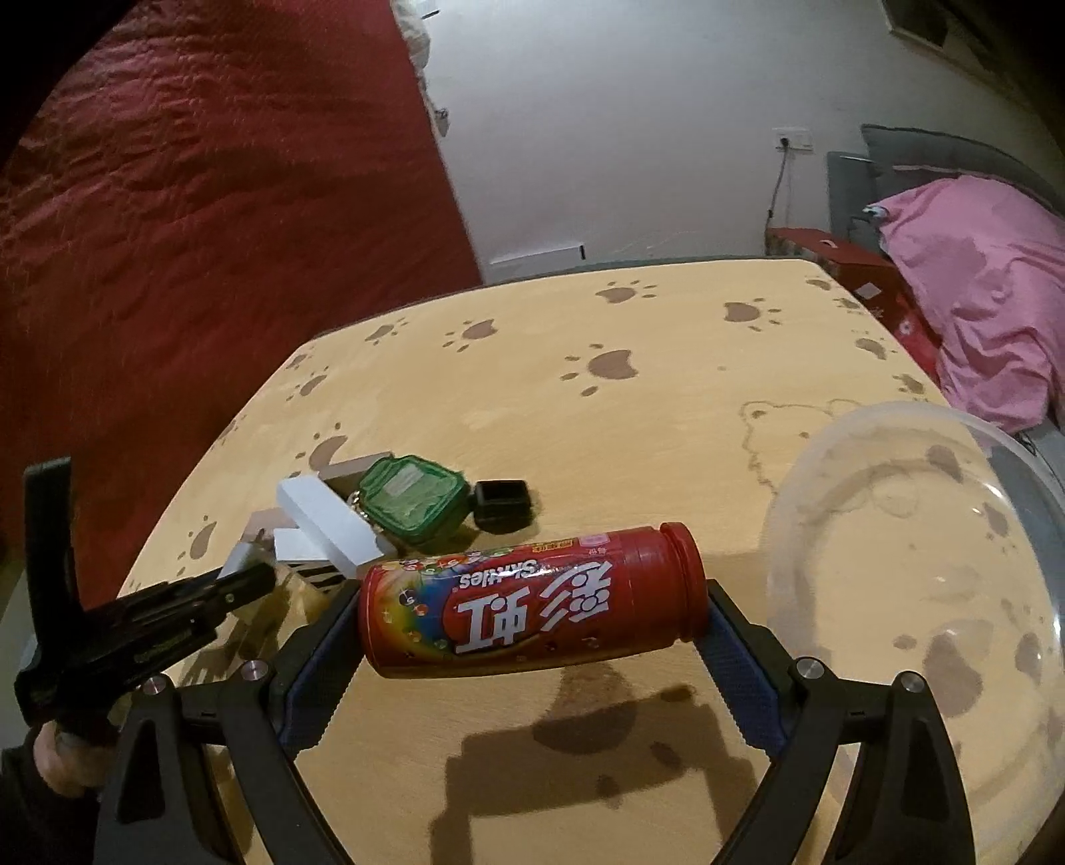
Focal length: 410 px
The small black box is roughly 0.03 m across.
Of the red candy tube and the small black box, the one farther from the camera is the small black box.
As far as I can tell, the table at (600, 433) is 0.25 m from the camera.
